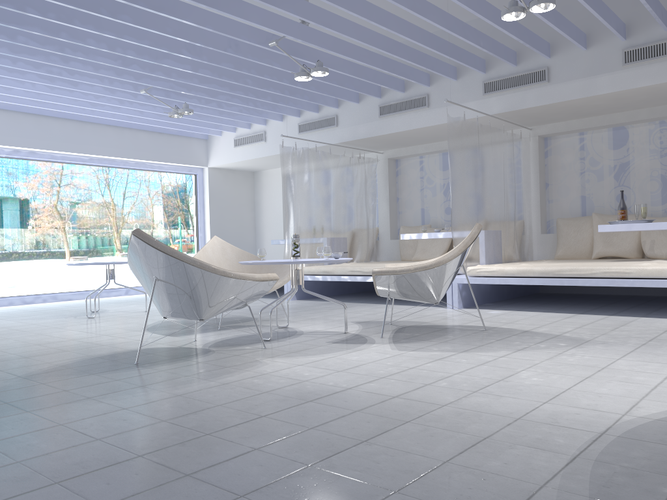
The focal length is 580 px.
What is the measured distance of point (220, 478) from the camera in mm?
1567

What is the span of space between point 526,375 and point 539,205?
15.4ft

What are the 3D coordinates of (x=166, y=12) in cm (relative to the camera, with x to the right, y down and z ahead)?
(-129, -183, 446)

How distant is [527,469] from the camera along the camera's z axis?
156 centimetres

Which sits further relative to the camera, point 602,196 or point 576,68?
point 602,196

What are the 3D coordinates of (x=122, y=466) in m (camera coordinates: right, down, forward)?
(-0.61, 0.63, 1.68)

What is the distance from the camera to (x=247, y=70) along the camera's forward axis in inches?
236

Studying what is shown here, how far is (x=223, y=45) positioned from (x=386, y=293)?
9.59ft

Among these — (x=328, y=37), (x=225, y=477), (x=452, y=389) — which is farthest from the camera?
(x=328, y=37)

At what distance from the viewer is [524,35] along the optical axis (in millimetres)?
5318

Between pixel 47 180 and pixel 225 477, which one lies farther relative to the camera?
pixel 47 180

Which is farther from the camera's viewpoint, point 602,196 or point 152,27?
point 602,196

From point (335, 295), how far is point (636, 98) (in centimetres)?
403

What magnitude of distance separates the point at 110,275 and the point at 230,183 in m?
4.16

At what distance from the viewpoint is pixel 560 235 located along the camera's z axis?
6662 millimetres

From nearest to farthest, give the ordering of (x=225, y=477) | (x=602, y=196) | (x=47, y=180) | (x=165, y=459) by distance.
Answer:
(x=225, y=477) → (x=165, y=459) → (x=602, y=196) → (x=47, y=180)

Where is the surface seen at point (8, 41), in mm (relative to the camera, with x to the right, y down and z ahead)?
(-2760, -1775, 4910)

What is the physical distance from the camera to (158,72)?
19.7ft

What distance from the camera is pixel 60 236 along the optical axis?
941cm

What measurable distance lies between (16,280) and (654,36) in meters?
8.93

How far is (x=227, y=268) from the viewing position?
5142 mm

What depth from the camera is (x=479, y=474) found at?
5.05 ft

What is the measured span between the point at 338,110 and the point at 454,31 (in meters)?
2.78
